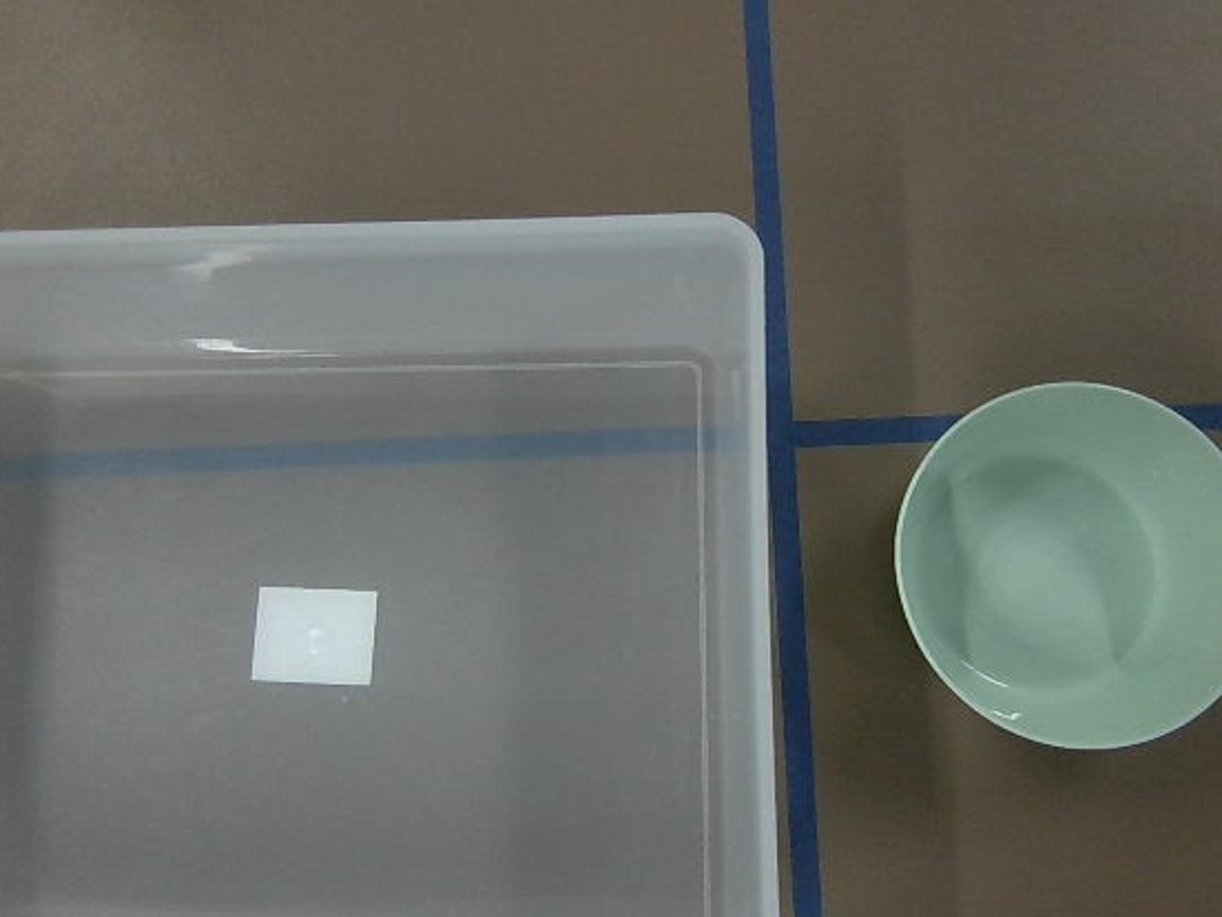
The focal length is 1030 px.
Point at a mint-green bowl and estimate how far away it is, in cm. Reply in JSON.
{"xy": [1085, 570], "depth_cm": 37.6}
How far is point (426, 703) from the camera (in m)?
0.376
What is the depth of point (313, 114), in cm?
41.1
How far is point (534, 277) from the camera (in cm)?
32.8
